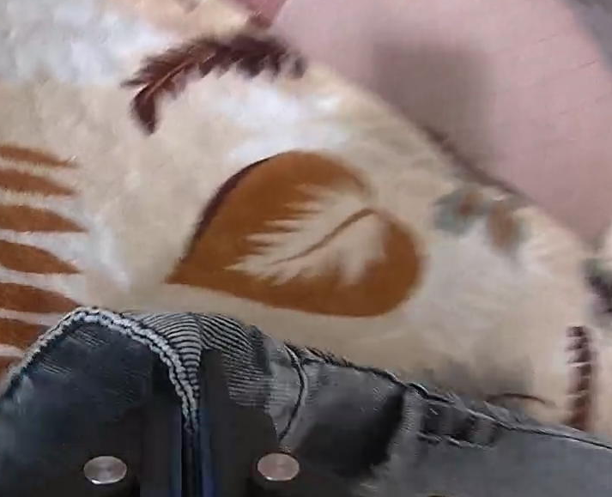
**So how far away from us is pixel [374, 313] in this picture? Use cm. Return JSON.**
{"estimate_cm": 30.7}

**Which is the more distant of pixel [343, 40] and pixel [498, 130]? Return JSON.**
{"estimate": "pixel [498, 130]"}

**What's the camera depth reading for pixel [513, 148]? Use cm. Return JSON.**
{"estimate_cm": 43.9}

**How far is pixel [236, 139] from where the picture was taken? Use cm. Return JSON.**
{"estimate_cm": 30.2}

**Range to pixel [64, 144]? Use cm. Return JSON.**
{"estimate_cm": 23.1}

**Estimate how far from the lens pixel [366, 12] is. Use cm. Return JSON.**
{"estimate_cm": 35.2}

